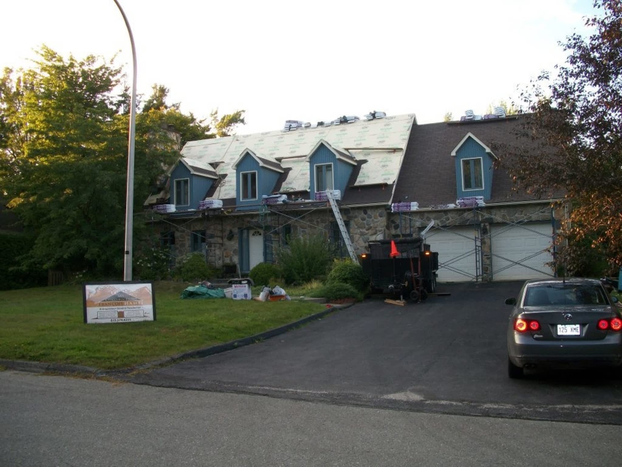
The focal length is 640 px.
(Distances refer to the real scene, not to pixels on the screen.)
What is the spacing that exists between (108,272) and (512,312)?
72.1ft

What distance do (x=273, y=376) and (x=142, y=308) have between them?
16.8 feet

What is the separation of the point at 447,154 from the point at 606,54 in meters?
18.0

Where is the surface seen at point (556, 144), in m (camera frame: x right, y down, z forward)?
(4.53, -1.64, 11.81)

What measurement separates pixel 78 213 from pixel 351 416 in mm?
22085

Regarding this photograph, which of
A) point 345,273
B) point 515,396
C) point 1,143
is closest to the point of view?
point 515,396

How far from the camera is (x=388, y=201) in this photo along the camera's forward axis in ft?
86.7

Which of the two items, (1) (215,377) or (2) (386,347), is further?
(2) (386,347)

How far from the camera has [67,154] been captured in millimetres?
27094

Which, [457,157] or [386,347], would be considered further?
[457,157]

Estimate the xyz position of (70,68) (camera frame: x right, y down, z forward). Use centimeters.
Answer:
(-1125, -773, 3003)

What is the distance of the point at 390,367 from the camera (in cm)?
1120

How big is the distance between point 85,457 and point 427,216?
21672 mm

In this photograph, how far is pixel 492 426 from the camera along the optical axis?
7.36 metres

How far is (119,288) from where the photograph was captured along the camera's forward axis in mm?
14461

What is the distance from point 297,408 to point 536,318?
3708 millimetres

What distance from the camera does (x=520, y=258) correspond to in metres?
25.7

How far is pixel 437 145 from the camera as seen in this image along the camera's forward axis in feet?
98.3

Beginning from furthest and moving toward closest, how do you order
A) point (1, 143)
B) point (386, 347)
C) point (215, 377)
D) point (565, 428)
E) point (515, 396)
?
point (1, 143)
point (386, 347)
point (215, 377)
point (515, 396)
point (565, 428)

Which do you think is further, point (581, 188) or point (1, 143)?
point (1, 143)

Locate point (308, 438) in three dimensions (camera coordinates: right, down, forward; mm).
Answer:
(-31, 2192, 6848)

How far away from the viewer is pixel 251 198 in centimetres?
2870

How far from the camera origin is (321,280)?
949 inches
